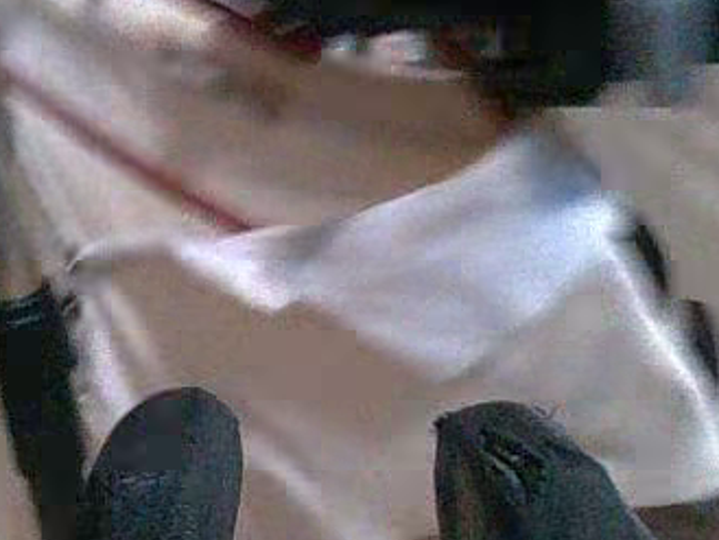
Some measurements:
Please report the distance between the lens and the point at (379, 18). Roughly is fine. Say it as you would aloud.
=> twenty centimetres
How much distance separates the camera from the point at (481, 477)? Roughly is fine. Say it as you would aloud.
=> eight centimetres
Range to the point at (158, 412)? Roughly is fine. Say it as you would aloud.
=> eight centimetres
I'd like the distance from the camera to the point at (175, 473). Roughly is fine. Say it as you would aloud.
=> seven centimetres
